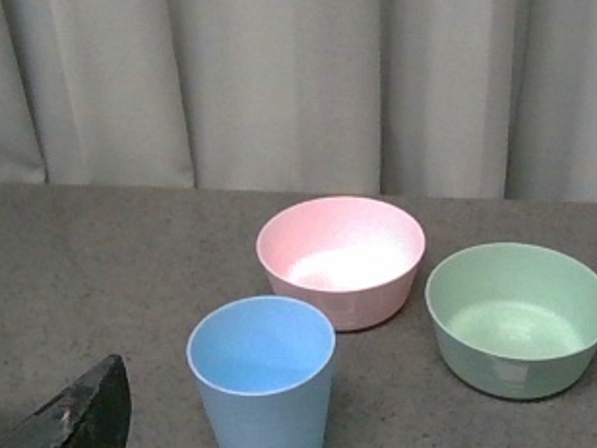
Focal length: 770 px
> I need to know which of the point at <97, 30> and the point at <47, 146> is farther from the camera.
I think the point at <47, 146>.
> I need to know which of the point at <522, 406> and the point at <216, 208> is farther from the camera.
I think the point at <216, 208>.
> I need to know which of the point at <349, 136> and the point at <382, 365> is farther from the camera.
I think the point at <349, 136>.
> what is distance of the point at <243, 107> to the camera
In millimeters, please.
Its depth is about 679 millimeters.
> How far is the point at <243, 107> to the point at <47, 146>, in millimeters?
About 196 millimeters.
